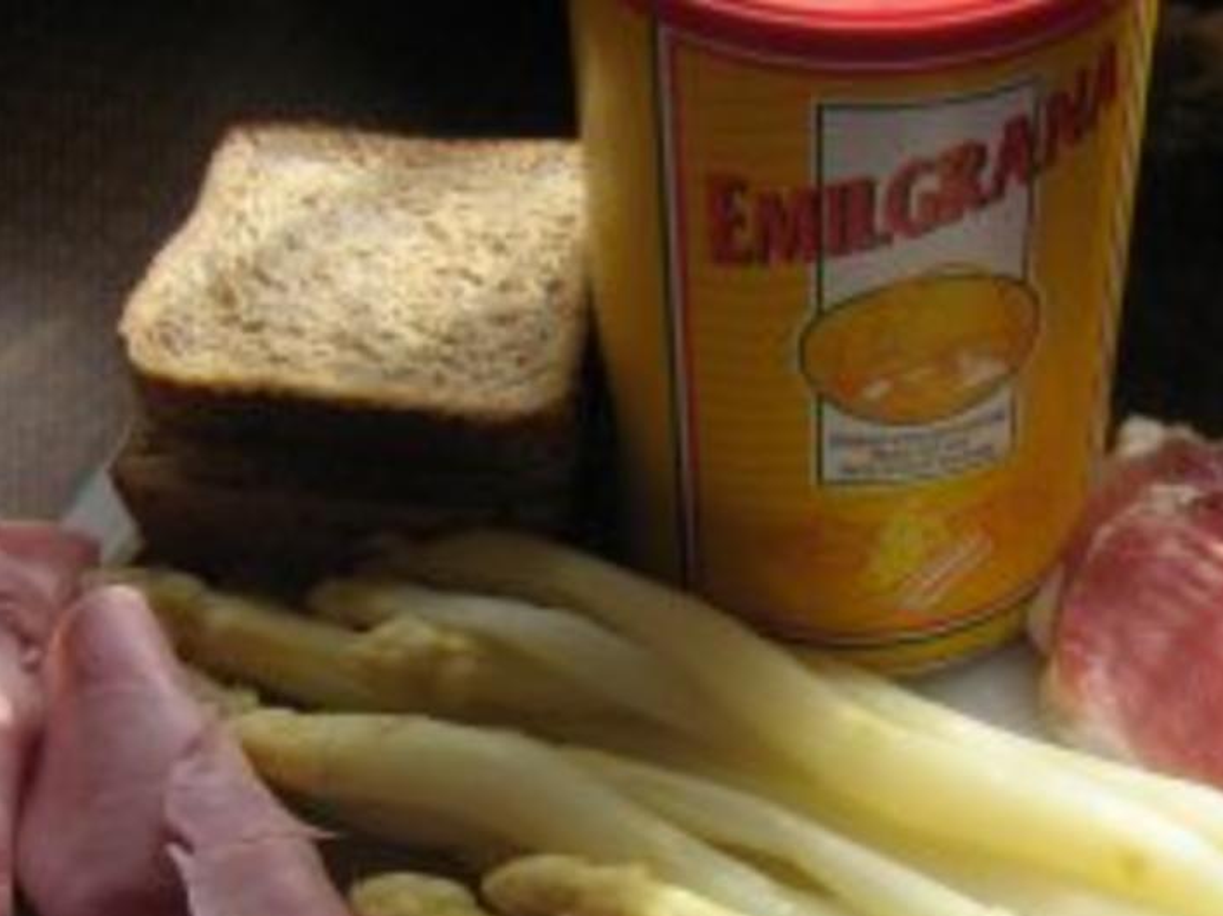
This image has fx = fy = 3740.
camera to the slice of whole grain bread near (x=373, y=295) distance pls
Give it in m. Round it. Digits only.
0.65
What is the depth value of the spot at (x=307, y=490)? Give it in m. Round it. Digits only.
0.64
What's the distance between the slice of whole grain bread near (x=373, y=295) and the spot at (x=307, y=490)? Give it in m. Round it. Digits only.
0.04
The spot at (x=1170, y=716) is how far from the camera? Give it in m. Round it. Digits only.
0.63
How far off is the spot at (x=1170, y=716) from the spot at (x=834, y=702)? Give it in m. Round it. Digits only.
0.06
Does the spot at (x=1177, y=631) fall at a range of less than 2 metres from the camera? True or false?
true
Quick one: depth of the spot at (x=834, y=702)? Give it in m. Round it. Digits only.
0.61
